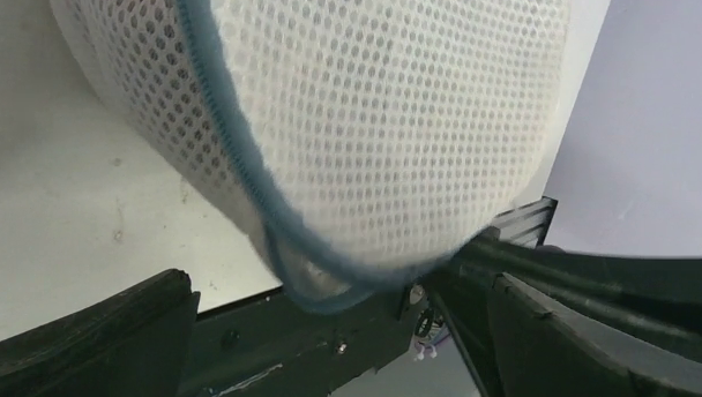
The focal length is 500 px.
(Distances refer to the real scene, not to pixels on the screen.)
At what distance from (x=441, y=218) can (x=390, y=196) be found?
2.6 centimetres

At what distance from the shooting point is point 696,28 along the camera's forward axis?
0.63 meters

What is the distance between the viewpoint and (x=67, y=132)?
0.651 ft

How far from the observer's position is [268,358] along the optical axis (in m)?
0.35

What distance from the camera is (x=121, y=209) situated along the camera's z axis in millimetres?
228

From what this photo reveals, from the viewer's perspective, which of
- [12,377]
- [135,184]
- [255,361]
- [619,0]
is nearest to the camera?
[12,377]

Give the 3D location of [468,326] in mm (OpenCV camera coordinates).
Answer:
(45, 49, 188)

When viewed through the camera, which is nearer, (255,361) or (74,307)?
(74,307)

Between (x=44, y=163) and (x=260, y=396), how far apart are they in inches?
9.28

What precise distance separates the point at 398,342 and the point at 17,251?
0.39 meters

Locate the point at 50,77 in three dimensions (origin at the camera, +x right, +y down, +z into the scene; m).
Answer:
(-0.112, -0.045, 0.187)

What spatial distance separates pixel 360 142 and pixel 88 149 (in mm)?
132

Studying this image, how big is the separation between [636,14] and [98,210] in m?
0.71

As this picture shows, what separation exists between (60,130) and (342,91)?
5.18 inches

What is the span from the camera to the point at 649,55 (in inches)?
26.06

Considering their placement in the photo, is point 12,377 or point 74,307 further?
point 74,307

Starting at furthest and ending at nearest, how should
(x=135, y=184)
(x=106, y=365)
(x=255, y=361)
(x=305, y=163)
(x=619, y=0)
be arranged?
1. (x=619, y=0)
2. (x=255, y=361)
3. (x=135, y=184)
4. (x=305, y=163)
5. (x=106, y=365)

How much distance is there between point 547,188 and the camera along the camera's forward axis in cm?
76.9

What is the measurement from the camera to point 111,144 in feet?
0.70

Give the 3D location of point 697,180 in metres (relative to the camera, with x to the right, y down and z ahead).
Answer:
(0.453, -0.023, 0.643)

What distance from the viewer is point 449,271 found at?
173 mm

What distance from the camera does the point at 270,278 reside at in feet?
1.07

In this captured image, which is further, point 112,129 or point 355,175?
point 112,129
